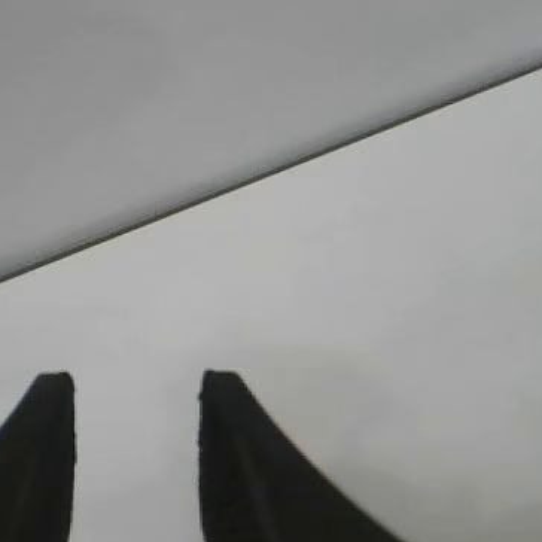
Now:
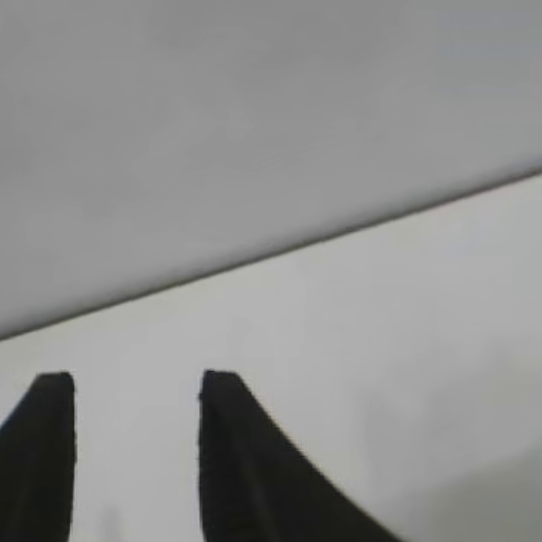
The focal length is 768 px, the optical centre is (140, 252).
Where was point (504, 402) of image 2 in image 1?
hidden
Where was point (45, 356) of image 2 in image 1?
out of view
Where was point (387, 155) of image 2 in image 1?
[108, 146]
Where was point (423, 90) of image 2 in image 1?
[140, 63]
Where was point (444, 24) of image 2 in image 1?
out of view
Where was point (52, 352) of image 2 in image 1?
out of view
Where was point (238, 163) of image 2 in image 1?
out of view
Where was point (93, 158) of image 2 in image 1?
out of view
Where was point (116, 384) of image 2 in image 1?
out of view
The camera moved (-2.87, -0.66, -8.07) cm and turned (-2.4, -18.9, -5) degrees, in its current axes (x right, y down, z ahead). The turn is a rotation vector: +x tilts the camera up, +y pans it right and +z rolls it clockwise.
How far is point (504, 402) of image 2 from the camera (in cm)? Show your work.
Same point in image 1: hidden, so can't triangulate
Estimated depth ~ 38.2 cm
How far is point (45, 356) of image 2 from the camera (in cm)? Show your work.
Same point in image 1: out of view, so can't triangulate
Estimated depth ~ 40.9 cm
